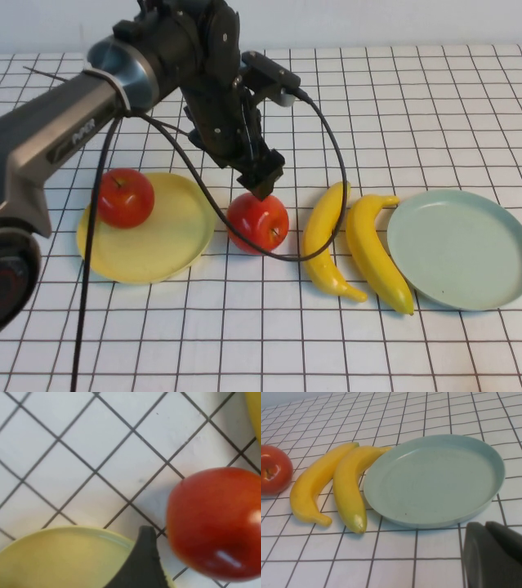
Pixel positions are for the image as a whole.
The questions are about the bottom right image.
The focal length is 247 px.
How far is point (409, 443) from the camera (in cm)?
38.8
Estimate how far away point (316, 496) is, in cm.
35.6
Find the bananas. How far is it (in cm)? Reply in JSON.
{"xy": [318, 484], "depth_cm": 36.4}
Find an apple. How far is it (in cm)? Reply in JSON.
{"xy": [275, 473], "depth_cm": 38.5}
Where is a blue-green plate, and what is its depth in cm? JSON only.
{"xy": [436, 478], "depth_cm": 33.1}
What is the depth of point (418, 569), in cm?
24.3
